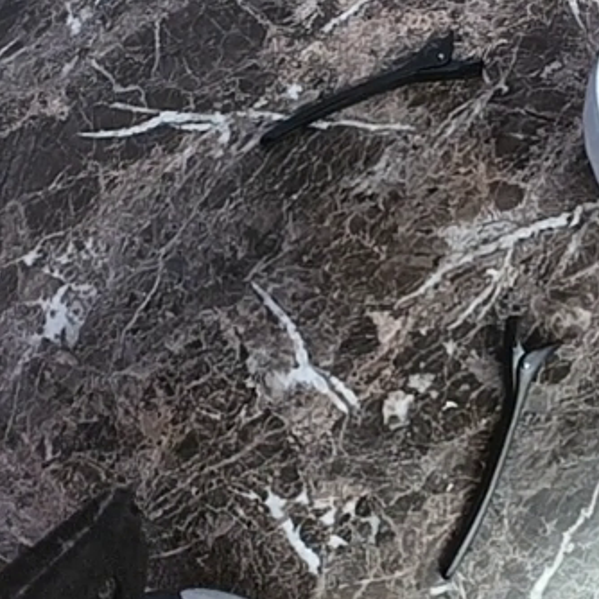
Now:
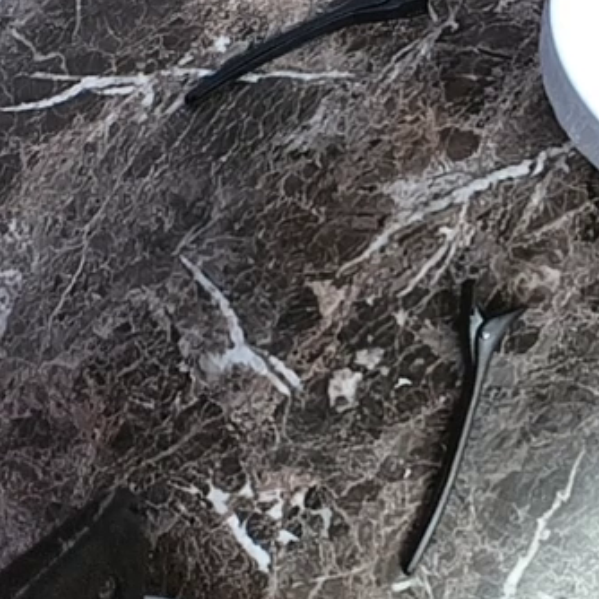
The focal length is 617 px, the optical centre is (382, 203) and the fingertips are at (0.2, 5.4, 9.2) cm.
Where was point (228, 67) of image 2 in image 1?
[301, 113]
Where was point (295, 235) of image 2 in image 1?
[358, 269]
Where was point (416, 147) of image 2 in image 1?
[469, 197]
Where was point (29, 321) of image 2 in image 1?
[102, 333]
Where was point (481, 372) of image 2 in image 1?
[521, 398]
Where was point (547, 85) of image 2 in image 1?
[589, 147]
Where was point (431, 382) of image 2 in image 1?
[474, 406]
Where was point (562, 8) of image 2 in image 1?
out of view
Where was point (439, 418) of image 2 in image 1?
[480, 438]
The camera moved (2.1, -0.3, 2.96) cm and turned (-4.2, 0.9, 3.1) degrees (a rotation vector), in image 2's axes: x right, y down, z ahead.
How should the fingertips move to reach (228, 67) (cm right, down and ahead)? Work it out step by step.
Same point in image 1: (301, 113)
Lens distortion: too large to triangulate
Estimated depth ≈ 25.8 cm
Right of the camera ≈ -6.7 cm
Down from the camera ≈ -5.9 cm
From the fingertips = (right, down, depth) - fingertips = (-6.7, -5.9, 25.8) - (0.2, 5.4, 9.2) = (-6.9, -11.3, 16.6) cm
Between the fingers? no
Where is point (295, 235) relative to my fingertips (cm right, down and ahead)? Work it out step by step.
Same point in image 1: (358, 269)
Lens distortion: small
Corrected for the turn = (358, 269) rotated by (4.2, -0.9, -3.1) degrees = (351, 225)
Parallax in x = 351 - 295 = 56 px
Pixels from centre = 351 - 382 = -31 px
Depth = (focal length × move right - pixels from centre × move ahead) / parallax = (617 × 2.1 - (-31) × 2.96) / 56 = (1295.7 - (-91.76)) / 56 = 1387.46 / 56 = 24.8 cm
Right of the camera = (x - centre x) × depth / focal length = (295 - 382) × 24.8 / 617 = -3.5 cm
Down from the camera = (y - centre y) × depth / focal length = (235 - 203) × 24.8 / 617 = 1.3 cm
From the fingertips = (right, down, depth) - fingertips = (-3.5, 1.3, 24.8) - (0.2, 5.4, 9.2) = (-3.7, -4.1, 15.6) cm
Between the fingers? no
